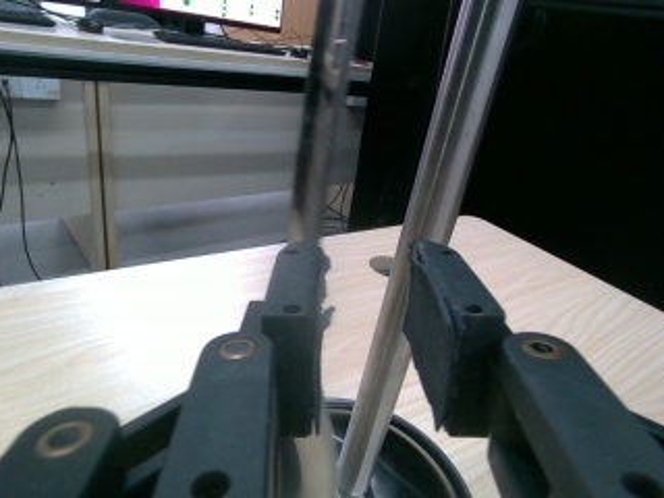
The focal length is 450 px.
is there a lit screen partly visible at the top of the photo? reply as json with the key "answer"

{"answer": "yes"}

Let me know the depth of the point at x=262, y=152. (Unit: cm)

158.6

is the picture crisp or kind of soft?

it's kind of soft and a bit grainy, especially in the background.

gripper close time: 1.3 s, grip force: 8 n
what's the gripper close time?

1.3 s

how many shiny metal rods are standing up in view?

two rods

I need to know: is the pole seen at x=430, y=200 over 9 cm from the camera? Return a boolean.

true

